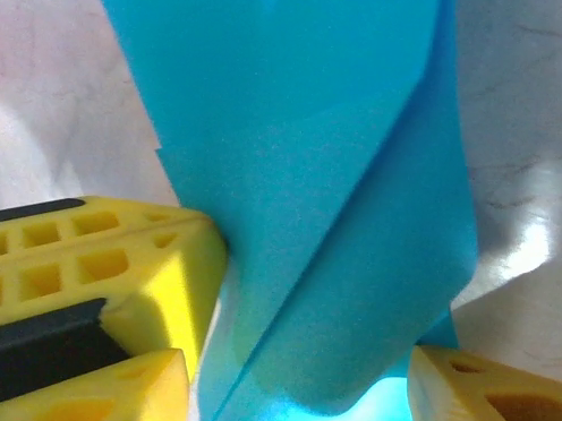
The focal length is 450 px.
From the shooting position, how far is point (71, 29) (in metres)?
0.129

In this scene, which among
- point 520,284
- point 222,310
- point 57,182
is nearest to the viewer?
point 520,284

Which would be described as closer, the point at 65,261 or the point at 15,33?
the point at 65,261

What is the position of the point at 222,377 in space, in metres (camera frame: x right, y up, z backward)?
(-0.018, -0.051, -0.135)

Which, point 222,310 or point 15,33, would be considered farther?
point 15,33

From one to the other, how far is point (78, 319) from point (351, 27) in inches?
2.73

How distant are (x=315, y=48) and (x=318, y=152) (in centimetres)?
1.8

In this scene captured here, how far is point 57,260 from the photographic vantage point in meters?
0.095

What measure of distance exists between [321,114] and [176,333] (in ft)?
0.184

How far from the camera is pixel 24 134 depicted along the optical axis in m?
0.184

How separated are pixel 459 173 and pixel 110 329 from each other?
68 millimetres

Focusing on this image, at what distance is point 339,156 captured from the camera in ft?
0.263

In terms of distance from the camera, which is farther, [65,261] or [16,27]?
[16,27]

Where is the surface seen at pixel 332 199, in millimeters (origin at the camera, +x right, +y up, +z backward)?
(10, 2, -84)

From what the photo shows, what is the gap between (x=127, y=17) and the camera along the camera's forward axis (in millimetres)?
109

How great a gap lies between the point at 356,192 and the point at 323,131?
0.013 metres

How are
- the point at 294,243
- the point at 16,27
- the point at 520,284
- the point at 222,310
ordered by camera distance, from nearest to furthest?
1. the point at 520,284
2. the point at 294,243
3. the point at 222,310
4. the point at 16,27

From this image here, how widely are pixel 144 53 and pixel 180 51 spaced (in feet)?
0.047

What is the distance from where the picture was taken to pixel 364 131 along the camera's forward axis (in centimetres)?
7.5

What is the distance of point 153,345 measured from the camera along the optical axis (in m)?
0.091

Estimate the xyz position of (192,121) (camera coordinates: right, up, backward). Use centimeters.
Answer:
(-2.2, 2.2, -10.9)

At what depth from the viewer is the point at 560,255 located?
0.067 m

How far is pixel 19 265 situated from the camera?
0.094m
